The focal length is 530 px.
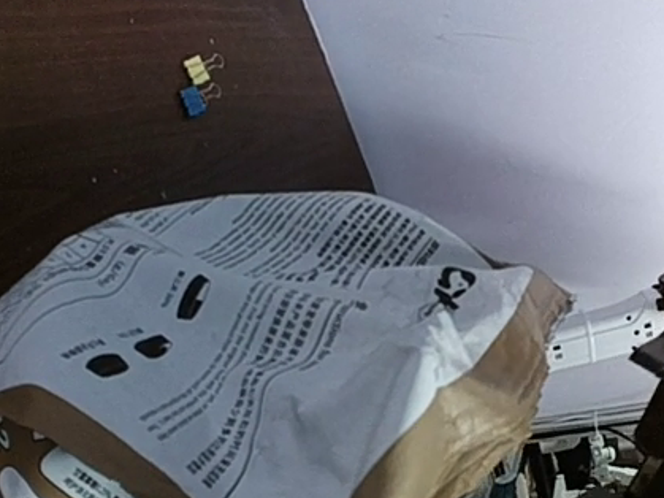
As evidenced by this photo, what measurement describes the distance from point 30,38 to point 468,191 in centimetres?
60.0

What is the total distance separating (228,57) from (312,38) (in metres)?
0.219

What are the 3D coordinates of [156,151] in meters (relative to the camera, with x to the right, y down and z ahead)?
(-0.142, -0.081, 0.415)

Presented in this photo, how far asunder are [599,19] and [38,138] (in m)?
0.664

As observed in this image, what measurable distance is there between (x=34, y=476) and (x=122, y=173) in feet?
0.917

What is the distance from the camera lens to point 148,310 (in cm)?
18.8

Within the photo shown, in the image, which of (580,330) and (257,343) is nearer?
(257,343)

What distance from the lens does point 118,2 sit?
40.9 centimetres

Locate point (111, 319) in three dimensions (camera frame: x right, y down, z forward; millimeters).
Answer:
(-78, 24, 178)

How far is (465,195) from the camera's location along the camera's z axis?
760mm

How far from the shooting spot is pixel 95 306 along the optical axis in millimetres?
182

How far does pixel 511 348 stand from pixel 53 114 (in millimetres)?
331

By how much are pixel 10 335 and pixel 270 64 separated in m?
0.507

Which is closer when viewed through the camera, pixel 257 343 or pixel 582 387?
pixel 257 343

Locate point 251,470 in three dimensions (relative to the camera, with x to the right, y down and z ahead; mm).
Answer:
(-23, 61, 138)

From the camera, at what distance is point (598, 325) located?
1.684 feet

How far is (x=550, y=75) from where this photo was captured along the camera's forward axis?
66.3 cm

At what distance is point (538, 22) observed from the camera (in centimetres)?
65.0

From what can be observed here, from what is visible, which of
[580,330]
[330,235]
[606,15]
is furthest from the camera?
[606,15]

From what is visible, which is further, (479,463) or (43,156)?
(43,156)

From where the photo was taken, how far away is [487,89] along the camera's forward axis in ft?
2.314

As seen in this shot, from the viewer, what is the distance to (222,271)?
0.212 meters

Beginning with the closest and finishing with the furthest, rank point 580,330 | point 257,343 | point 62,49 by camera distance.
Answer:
point 257,343, point 62,49, point 580,330
